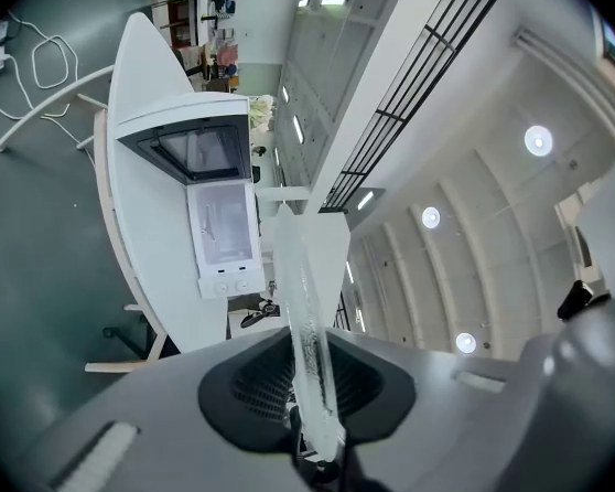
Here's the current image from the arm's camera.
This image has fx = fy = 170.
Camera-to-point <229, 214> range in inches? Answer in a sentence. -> The distance between the lens and point <229, 214> is 22.4 in.
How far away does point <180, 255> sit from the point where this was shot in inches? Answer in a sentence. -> The scene depth at point <180, 255> is 17.2 in.
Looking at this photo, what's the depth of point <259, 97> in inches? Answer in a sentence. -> The camera is separated from point <259, 97> by 18.2 in.
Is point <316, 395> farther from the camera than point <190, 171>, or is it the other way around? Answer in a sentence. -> Comparing how far point <316, 395> and point <190, 171> are from the camera, the farther is point <190, 171>.
